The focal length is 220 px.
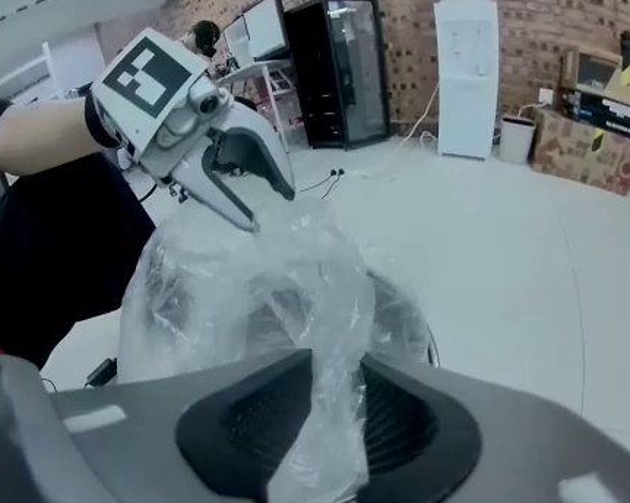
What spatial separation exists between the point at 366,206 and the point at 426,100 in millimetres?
1139

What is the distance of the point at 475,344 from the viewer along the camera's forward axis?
1.272 feet

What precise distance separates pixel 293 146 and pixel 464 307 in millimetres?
1869

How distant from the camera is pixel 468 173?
0.919 m

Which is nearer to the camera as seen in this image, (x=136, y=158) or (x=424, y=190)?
(x=136, y=158)

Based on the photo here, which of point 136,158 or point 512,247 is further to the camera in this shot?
point 512,247

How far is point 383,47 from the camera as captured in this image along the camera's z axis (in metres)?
1.109

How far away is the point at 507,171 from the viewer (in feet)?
2.802

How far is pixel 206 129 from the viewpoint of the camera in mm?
180

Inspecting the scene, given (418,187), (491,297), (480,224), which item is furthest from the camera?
(418,187)

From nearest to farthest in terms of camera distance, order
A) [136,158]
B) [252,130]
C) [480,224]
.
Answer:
1. [136,158]
2. [252,130]
3. [480,224]

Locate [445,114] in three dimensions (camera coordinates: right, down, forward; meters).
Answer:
(0.694, -0.741, 0.952)

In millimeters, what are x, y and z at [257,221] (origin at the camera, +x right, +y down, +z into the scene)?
(-59, -31, 225)

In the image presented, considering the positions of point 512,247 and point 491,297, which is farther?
point 512,247

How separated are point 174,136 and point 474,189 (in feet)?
3.457

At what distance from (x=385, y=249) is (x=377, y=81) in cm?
133.9

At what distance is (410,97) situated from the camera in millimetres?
1327

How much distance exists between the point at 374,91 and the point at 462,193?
1042 mm

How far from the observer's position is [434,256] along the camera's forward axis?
59.7 cm

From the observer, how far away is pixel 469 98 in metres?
0.816

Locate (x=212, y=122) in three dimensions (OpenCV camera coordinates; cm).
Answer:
(-9.8, -12.0, 18.1)

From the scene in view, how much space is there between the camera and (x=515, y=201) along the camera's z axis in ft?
2.246

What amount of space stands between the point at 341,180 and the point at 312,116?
81.7cm
